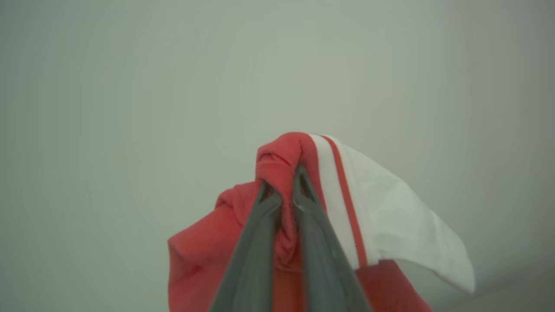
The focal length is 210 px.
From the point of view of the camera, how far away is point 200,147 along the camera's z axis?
1.557 feet

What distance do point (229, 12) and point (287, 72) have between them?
6.73 inches

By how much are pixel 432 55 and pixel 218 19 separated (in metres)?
0.492

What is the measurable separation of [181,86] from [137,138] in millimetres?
152

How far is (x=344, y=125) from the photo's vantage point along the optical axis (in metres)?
0.487

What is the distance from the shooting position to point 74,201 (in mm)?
464

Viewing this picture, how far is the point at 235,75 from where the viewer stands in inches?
18.56

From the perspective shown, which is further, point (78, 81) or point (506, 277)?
point (506, 277)

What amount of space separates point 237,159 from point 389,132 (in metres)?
0.356

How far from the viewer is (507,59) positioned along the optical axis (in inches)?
18.89

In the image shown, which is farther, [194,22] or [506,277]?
[506,277]

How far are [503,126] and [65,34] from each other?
1.030m

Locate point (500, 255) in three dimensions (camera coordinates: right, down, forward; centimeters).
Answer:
(57.6, 27.0, 50.9)

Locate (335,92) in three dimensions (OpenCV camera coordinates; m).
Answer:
(0.137, -0.133, 0.485)

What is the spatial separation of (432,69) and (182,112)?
590 millimetres

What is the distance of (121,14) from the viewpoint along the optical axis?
0.426m

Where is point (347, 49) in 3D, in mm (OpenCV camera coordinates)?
(162, -229, 477)

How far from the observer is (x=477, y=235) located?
1.656ft

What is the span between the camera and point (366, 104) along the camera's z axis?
489mm

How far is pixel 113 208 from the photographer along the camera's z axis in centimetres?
46.8
